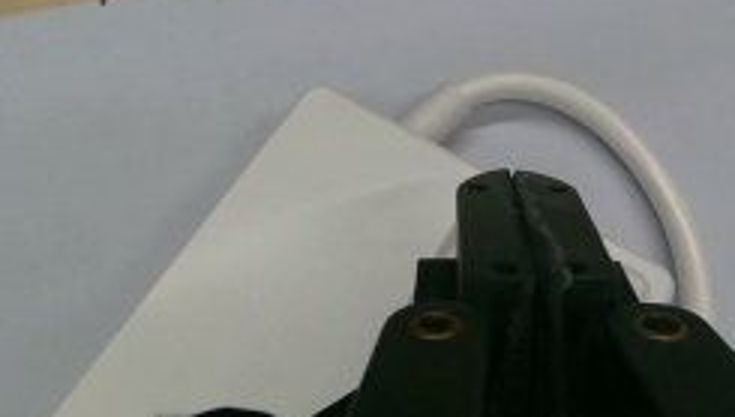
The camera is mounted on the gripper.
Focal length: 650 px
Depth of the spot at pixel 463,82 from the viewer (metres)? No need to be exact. 0.16 metres
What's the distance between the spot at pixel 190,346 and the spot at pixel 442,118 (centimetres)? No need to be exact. 8 centimetres
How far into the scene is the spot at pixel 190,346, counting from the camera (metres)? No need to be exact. 0.12 metres
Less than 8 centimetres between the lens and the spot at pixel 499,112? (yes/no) no
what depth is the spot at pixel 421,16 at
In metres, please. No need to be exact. 0.18 metres
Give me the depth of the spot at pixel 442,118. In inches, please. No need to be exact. 6 inches
